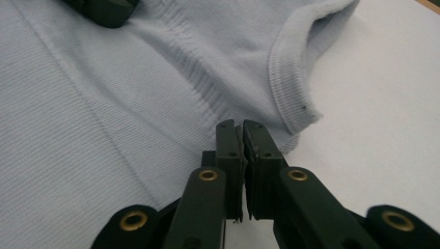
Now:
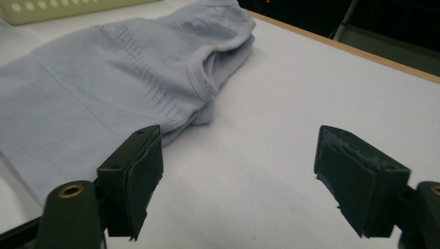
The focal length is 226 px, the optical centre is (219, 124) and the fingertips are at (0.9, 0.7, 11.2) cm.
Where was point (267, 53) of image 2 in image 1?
[365, 24]
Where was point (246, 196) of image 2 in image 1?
out of view
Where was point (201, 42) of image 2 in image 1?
[292, 1]
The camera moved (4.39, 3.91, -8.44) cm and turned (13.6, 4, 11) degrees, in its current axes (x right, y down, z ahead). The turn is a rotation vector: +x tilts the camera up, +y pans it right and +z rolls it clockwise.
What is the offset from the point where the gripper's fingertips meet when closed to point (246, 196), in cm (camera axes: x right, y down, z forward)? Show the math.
In image 1: out of view, so can't triangulate
Depth: about 16.3 cm
Right of the camera = (x - centre x) * depth / focal length = (246 - 219) * 16.3 / 226 = 1.9 cm
Down from the camera = (y - centre y) * depth / focal length = (196 - 124) * 16.3 / 226 = 5.2 cm
Offset = (right, down, depth) - fingertips = (1.9, 5.2, 16.3) - (0.9, 0.7, 11.2) = (1.0, 4.5, 5.1) cm
Between the fingers? no
